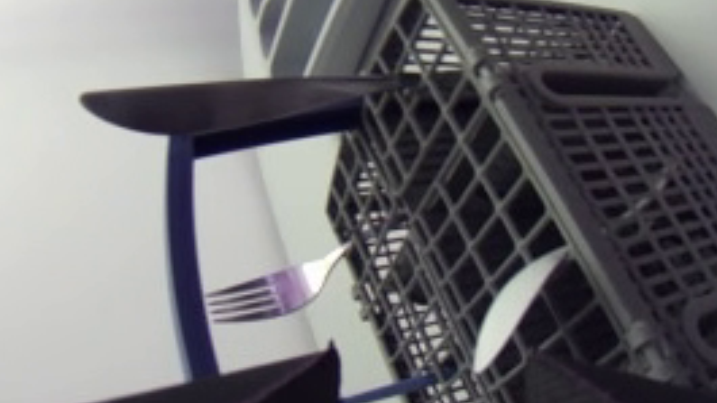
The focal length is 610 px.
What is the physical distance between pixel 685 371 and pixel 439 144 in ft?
0.39

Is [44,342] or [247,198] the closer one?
[44,342]

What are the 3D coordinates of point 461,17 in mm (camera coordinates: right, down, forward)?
(35, -65, 208)

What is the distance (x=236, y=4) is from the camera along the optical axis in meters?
1.17

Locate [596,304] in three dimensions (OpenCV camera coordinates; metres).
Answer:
(0.063, 0.028, 0.154)

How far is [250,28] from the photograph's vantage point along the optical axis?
0.88 m

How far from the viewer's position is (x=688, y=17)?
236mm

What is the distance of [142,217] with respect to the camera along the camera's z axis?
0.82 m

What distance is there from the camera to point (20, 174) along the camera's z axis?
0.81 metres

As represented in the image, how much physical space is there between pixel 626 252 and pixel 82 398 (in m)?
0.67

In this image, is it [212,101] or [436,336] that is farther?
[436,336]

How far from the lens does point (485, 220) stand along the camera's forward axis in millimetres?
209

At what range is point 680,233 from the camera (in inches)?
6.91

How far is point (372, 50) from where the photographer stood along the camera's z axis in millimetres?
525

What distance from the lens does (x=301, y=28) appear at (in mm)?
575

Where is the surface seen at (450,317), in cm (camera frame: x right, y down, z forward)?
(3.3, 4.2, 21.9)

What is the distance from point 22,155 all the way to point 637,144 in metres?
0.87

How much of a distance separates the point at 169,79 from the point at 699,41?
91.1 cm

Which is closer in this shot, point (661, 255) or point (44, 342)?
point (661, 255)

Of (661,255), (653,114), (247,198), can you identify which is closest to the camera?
(661,255)

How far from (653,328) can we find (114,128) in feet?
2.95

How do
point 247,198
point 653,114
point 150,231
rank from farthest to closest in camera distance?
point 247,198
point 150,231
point 653,114

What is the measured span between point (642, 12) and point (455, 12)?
114mm
